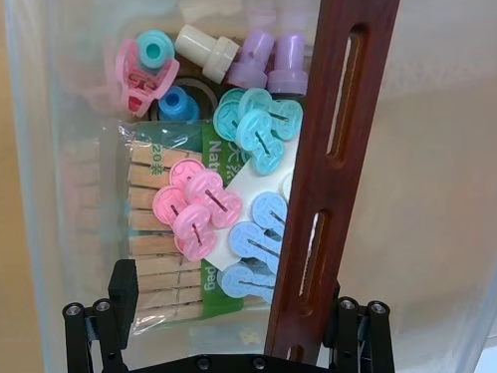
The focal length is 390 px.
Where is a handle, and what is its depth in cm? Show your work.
Position in the image: (321, 171)
Endpoints: (295, 164), (359, 178)
Size in the image = √((359 - 295)² + (178 - 164)²) = 66 px
Physical size ≈ 2.0 cm
Distance = focal length × physical size / size in the image = 390 × 2.0 / 66 = 11.8 cm
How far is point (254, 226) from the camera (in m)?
0.270
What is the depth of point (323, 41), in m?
0.108
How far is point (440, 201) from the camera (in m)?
0.326
